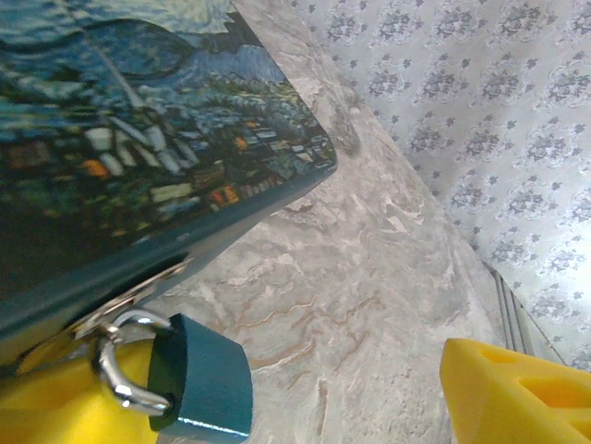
What's the camera's distance to the padlock at column 204, row 379? (Unit: cm) It's about 7.3 cm away.
The gripper needs to line up with the padlock at column 204, row 379; what side-to-side move does that take? (Unit: cm) Looks like 2.0 cm left.
